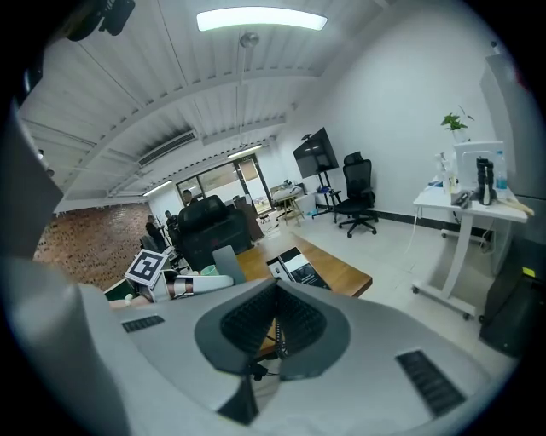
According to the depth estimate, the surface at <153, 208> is 11.9 feet from the camera.
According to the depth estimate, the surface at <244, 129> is 9.2 feet from the camera.
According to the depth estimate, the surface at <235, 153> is 11.3 feet from the camera.
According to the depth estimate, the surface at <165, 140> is 6.3 feet from the camera.
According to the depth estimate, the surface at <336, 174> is 7.4 feet from the camera.
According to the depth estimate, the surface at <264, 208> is 15.1 feet from the camera.
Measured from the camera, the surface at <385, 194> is 4.9 feet away.
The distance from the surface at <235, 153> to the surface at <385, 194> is 12.0 feet.
